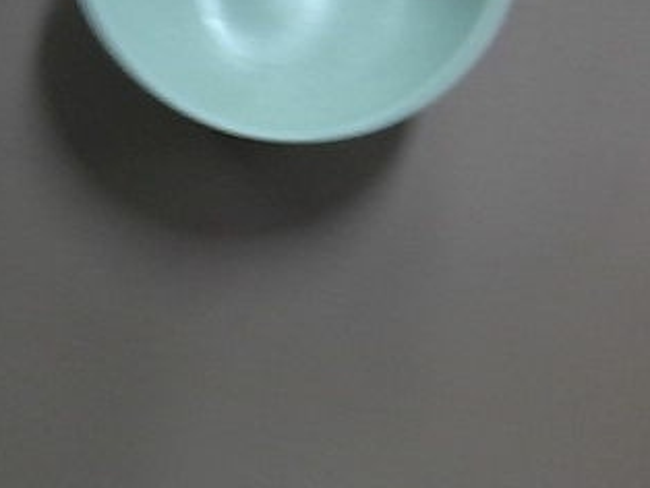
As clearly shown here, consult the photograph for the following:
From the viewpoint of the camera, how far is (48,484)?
31.5 cm

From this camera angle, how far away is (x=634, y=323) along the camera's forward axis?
353mm

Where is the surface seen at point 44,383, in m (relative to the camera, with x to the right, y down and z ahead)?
(-0.095, 0.048, 0.319)

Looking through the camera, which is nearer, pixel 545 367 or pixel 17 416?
pixel 17 416

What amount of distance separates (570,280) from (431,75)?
10.0 cm

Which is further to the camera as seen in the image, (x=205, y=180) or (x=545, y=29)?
(x=545, y=29)

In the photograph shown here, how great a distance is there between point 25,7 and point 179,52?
0.060m

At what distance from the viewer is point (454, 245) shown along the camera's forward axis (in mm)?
347

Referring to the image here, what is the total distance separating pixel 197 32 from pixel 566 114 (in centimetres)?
13.7

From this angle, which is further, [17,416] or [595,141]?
[595,141]

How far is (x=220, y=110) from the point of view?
30.4 centimetres

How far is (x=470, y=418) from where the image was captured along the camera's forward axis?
1.115ft

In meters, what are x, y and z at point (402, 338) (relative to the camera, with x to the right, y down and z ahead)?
(0.027, 0.033, 0.340)

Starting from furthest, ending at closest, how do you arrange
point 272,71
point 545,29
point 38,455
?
1. point 545,29
2. point 272,71
3. point 38,455

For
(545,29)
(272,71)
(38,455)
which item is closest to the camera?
(38,455)

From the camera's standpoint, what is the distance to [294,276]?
0.337 m

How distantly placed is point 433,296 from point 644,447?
0.093 m

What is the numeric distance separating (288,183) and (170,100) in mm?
68

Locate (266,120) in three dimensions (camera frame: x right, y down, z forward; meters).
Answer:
(-0.019, -0.039, 0.306)

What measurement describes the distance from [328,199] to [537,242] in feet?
0.254

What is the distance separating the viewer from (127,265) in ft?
1.077

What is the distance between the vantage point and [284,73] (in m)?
0.338

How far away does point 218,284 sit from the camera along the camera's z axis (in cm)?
33.2
